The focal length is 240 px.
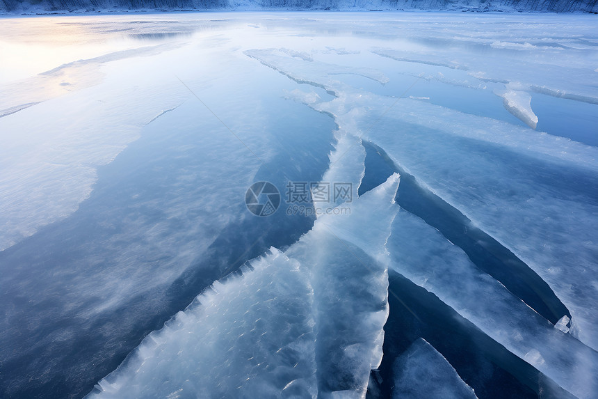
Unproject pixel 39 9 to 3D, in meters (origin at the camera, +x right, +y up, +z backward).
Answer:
(-36.06, 26.36, -33.72)

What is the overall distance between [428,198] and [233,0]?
50.4 metres

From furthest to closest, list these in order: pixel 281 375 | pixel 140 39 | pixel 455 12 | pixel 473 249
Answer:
pixel 455 12
pixel 140 39
pixel 473 249
pixel 281 375

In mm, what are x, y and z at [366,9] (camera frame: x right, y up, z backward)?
(10370, 29338, -37531)

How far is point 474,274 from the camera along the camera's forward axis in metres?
1.86

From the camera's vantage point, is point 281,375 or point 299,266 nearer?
point 281,375

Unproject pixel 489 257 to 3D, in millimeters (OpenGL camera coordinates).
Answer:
(1607, -492, -2045)

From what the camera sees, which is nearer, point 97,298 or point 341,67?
point 97,298

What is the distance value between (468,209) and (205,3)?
50.2 m

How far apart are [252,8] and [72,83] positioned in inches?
1701

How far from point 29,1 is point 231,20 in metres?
33.8

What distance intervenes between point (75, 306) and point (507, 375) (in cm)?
286

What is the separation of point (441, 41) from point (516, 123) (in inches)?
359

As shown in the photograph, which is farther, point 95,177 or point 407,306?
point 95,177

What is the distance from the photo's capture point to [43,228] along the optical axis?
2348 millimetres

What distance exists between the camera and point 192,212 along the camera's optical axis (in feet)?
8.31

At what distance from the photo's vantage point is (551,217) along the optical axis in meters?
2.30

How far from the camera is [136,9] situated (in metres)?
37.0

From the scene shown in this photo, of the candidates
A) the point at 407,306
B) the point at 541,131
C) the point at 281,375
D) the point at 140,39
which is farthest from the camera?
the point at 140,39

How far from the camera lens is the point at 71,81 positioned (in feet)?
20.5

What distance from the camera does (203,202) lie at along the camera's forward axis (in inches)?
104

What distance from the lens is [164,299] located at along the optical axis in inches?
70.7

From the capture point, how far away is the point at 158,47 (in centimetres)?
1025
